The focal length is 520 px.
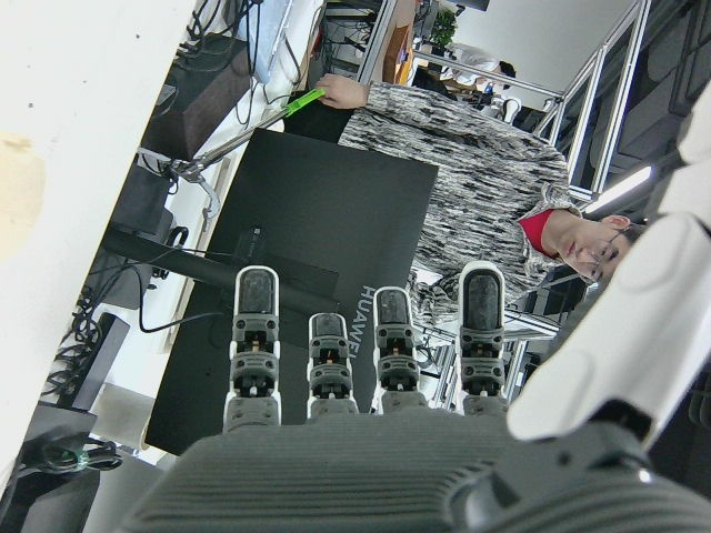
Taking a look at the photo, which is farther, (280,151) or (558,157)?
(558,157)

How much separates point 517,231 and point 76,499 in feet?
3.260

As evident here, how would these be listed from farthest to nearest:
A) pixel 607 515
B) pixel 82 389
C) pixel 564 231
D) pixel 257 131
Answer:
pixel 564 231, pixel 257 131, pixel 82 389, pixel 607 515

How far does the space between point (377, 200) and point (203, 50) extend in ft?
1.051

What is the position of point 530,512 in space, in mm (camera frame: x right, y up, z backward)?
(24, -33, -71)

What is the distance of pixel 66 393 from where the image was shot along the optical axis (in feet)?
2.111

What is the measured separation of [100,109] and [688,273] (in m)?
0.485

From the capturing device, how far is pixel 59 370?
63.3 cm

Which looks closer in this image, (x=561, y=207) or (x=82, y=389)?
(x=82, y=389)

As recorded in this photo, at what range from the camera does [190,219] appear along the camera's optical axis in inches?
32.49

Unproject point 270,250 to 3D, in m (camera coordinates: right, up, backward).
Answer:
(-0.127, 0.029, -0.759)

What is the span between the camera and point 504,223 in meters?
1.208

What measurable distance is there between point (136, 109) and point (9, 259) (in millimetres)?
190

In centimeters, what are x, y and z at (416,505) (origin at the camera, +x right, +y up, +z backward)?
(0.9, -3.6, -8.0)

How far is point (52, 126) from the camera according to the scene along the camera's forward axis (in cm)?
40.0

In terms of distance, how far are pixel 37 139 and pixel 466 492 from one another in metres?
0.426

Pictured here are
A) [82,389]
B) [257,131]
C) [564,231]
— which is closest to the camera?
[82,389]

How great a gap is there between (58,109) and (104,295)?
0.325m

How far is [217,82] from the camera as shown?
0.710 meters

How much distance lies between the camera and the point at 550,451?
0.245ft

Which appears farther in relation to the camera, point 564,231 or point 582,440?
point 564,231

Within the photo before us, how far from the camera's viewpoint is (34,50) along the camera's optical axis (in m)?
0.361

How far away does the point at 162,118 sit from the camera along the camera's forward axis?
0.662 m
